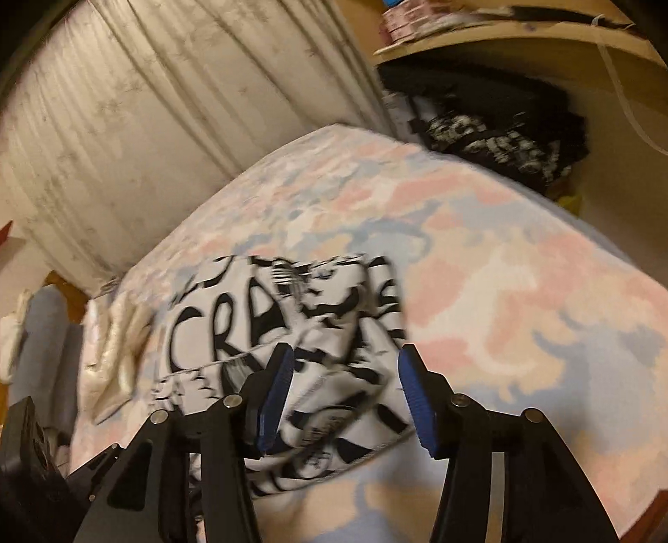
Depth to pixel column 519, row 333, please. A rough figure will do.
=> Around 0.19m.
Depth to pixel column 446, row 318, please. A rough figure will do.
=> Around 0.25m.
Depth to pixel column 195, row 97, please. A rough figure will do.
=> Around 1.09m.
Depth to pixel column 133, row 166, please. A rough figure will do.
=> Around 1.23m.
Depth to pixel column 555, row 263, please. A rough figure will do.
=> Around 0.21m.
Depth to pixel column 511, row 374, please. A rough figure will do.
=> Around 0.17m.
